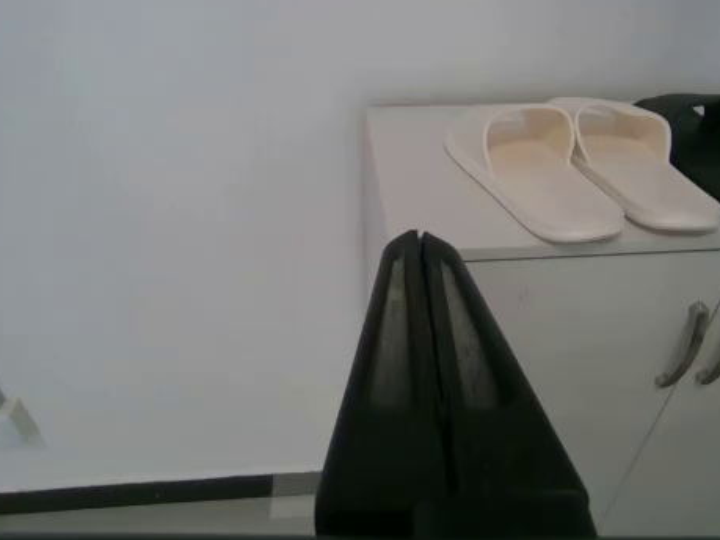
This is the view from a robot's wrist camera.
* **point (228, 490) depth from viewpoint:** 0.93 m
* **farther from lens, point (247, 14) or the cabinet at (418, 181):** point (247, 14)
* **sensor-to-point (82, 35) distance:** 0.49 m
* **point (124, 402) depth (from camera):** 0.79 m
* **nearer the camera, point (193, 173) or point (684, 256):** point (684, 256)
* **point (146, 280) depth:** 0.66 m
* **distance from the cabinet at (418, 181) to point (146, 280):** 0.42 m
